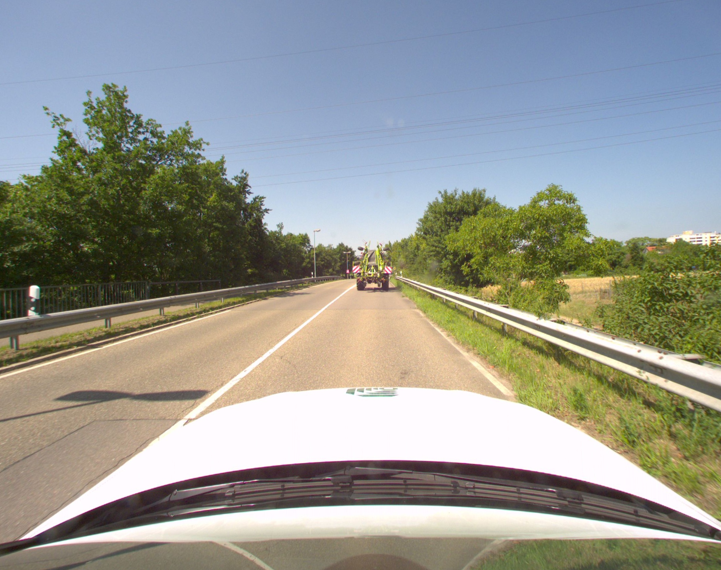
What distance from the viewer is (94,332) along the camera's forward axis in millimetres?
7657

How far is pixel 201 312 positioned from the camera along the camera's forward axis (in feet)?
36.6

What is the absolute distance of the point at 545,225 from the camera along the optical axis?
40.1 feet

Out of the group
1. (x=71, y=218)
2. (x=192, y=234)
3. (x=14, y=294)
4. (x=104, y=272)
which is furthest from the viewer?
(x=192, y=234)

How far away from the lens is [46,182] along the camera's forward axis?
1383 cm

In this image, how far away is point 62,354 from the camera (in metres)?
6.02

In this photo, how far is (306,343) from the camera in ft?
22.6

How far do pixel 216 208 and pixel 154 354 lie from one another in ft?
57.2

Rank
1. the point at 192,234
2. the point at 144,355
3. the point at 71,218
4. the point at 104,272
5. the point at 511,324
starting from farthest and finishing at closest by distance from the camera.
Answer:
the point at 192,234 → the point at 104,272 → the point at 71,218 → the point at 144,355 → the point at 511,324

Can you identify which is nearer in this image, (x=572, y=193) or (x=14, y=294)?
(x=14, y=294)

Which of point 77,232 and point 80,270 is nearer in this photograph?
point 77,232

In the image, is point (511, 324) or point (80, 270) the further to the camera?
point (80, 270)

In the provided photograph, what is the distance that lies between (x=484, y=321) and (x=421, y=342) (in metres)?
2.34

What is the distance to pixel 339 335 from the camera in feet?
24.5

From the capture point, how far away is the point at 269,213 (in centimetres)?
3291

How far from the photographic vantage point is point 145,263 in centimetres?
1600

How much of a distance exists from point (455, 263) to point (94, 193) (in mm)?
17216

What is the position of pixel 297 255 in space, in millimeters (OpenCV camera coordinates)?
(-8748, -4125, 44361)

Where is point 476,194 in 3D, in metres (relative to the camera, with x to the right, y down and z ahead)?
(7.77, -5.94, 20.70)

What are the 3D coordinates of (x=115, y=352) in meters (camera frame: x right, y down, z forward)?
(-4.64, 1.25, 6.23)

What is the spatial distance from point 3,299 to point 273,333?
10055 millimetres

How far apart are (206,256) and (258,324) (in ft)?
50.9

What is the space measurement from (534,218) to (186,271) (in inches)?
766
